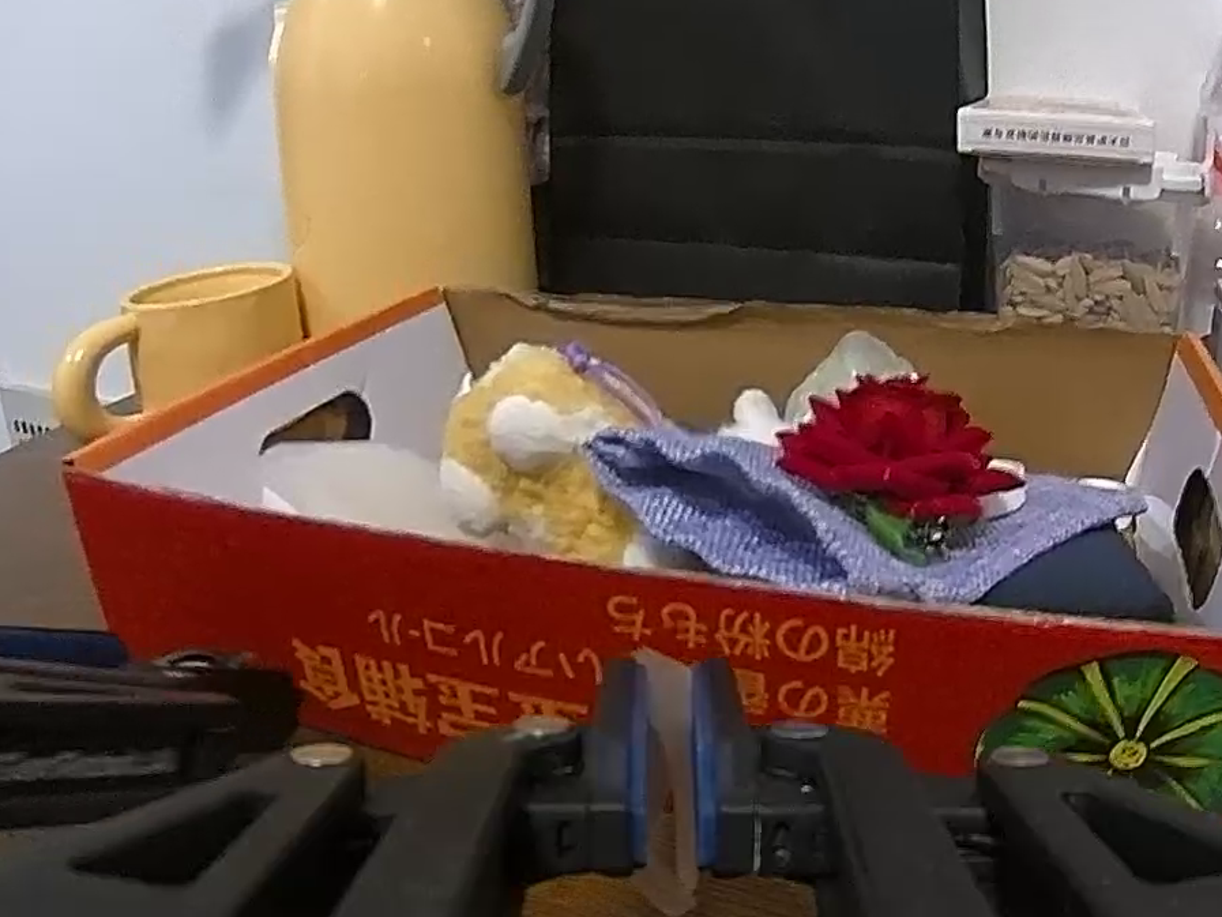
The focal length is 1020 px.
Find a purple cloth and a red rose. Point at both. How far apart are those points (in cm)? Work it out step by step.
Purple cloth: pixel (713, 495), depth: about 23.1 cm
Red rose: pixel (902, 446), depth: about 24.3 cm
Gap across the image: about 4.8 cm
Depth gap = 24.3 - 23.1 = 1.2 cm
Total distance = sqrt(gap across the image^2 + depth gap^2) = sqrt(4.8^2 + 1.2^2) = 4.9 cm
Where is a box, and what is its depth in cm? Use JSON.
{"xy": [417, 642], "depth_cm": 22.9}
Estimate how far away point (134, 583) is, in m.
0.265
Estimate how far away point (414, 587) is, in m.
0.222
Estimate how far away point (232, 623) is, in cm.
25.3
